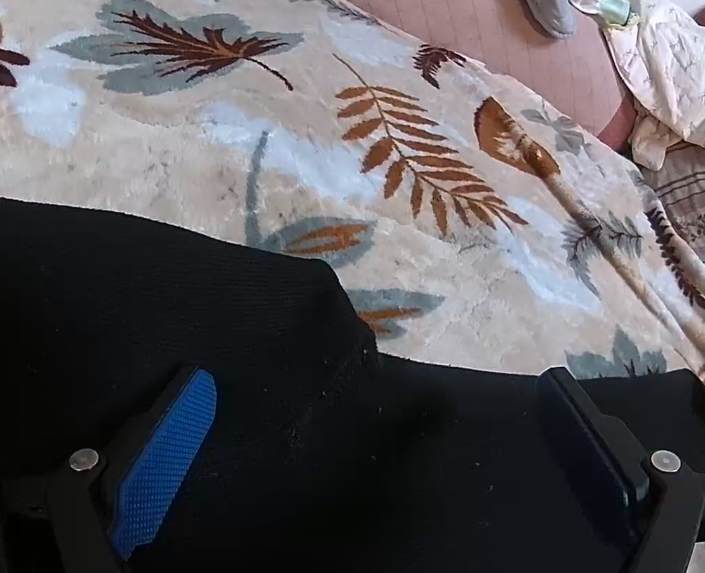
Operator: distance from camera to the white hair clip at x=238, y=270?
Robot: I can't answer that: there isn't a white hair clip in the photo.
Operator: camera to pixel x=499, y=302 distance pls
Robot: Around 223 millimeters.
Operator: Can you see the white garment? Write 1 for yes and 0 for no.
Robot: 1
Operator: Locate the black pants with one point.
Robot: x=74, y=306
Operator: Pixel x=307, y=422 nearer to the lens than pixel x=701, y=187? Write 1 for yes and 0 for no.
Robot: 1
